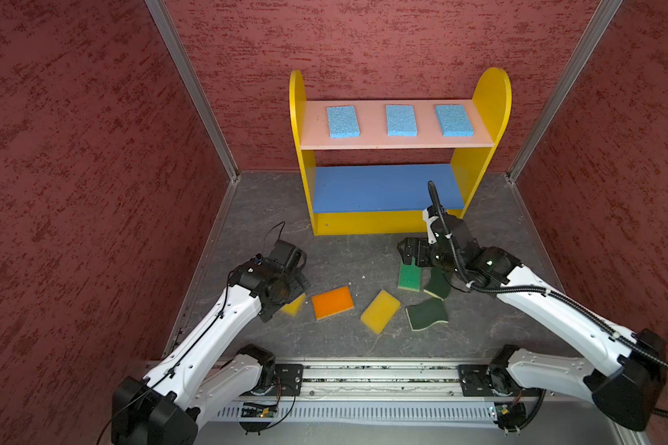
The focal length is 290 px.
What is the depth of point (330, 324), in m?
0.852
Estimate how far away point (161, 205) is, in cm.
82.7
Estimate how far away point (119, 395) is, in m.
0.392
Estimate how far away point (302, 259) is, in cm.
66.8
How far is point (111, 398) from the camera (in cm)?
67.3
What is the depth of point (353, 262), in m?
0.982
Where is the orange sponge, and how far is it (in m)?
(326, 304), 0.875 m
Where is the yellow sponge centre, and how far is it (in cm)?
(378, 316), 85.5 cm
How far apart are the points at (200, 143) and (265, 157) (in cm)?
25.6
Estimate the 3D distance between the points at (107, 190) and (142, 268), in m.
0.230
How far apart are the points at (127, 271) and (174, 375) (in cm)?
42.6
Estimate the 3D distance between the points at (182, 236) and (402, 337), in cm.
74.8
